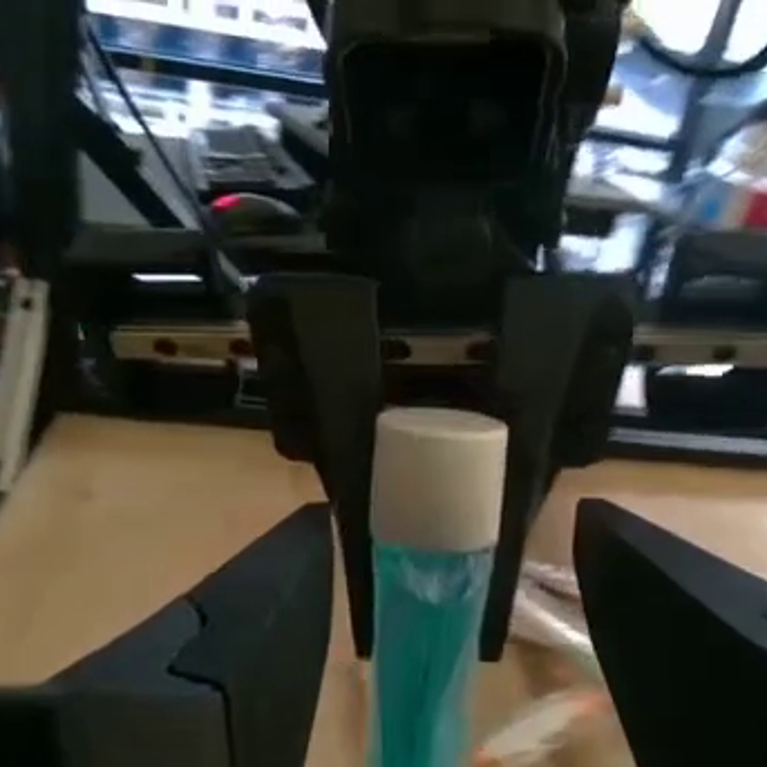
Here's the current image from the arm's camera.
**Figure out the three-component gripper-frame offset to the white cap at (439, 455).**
0.4 cm to the left, then 0.9 cm up, then 0.6 cm forward

